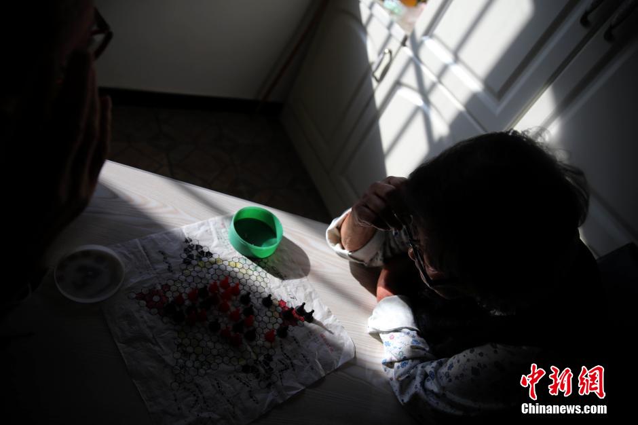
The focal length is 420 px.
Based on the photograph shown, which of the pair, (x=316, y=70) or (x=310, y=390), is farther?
(x=316, y=70)

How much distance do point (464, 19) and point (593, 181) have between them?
79 centimetres

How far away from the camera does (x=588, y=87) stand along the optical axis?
1.34 meters

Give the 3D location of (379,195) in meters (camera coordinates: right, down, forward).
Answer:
(0.15, -0.04, 1.05)

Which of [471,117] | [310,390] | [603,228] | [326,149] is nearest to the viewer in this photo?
[310,390]

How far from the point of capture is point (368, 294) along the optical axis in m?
1.12

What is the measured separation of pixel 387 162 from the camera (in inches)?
82.1

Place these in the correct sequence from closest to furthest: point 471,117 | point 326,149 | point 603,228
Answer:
point 603,228, point 471,117, point 326,149

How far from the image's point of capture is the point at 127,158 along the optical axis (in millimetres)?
2219

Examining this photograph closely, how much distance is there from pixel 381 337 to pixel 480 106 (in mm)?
1060

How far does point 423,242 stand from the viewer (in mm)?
865

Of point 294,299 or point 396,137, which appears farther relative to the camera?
point 396,137

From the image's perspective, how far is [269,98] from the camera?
9.21ft

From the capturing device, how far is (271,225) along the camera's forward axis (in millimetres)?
1086

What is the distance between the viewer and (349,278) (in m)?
1.13

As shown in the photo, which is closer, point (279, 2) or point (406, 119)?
point (406, 119)

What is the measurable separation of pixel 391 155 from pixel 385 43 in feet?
1.76

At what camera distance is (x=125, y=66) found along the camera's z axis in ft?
7.29

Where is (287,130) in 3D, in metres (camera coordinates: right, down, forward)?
(-0.21, -0.55, 2.84)

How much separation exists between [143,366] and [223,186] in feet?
5.48

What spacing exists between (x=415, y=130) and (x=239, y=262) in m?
1.22

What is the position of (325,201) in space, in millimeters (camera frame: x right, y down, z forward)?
(39, -64, 2543)

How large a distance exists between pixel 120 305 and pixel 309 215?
169cm
